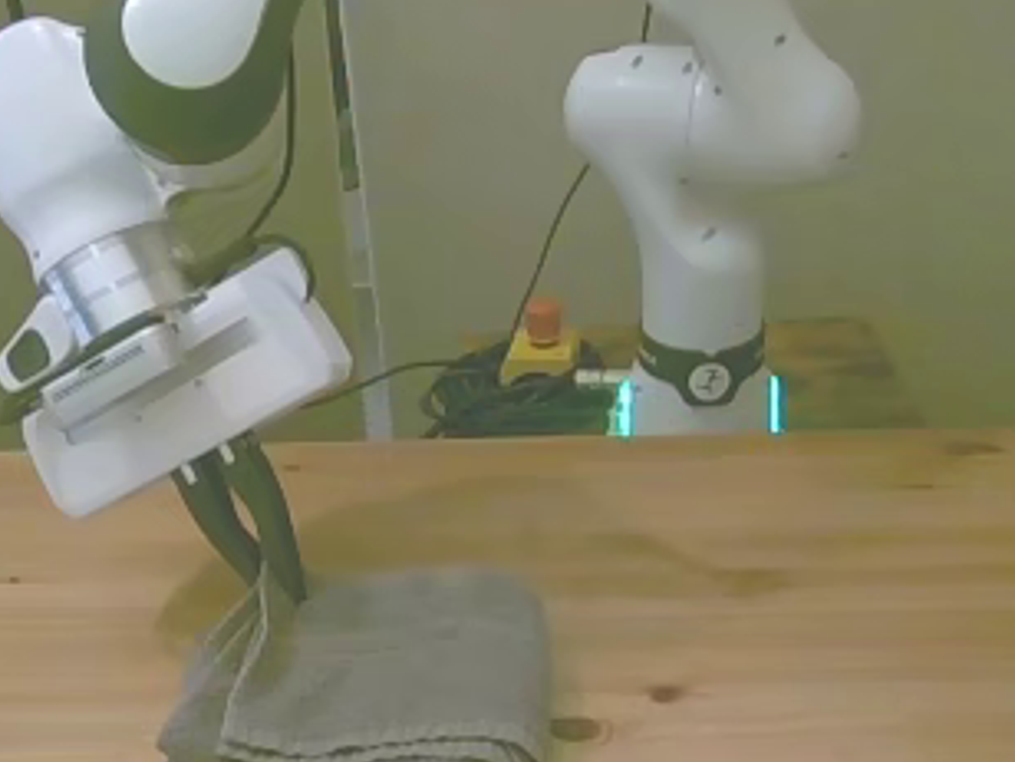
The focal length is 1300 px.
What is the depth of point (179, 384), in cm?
73.1
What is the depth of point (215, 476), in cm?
75.7
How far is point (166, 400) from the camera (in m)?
0.73
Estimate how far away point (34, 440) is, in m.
0.76
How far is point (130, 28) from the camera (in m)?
0.62
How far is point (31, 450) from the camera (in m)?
0.76
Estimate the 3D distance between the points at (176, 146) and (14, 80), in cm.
11.9
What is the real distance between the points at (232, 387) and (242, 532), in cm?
8.8
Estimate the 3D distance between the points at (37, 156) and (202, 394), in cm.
15.1
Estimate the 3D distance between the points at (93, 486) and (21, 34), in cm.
24.9
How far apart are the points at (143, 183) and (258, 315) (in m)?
0.10
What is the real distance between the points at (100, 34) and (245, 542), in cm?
28.2
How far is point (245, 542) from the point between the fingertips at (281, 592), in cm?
3.6
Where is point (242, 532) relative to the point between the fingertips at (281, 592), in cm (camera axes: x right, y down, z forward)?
-2.2, -3.5, -0.7
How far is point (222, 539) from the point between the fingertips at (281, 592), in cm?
4.6
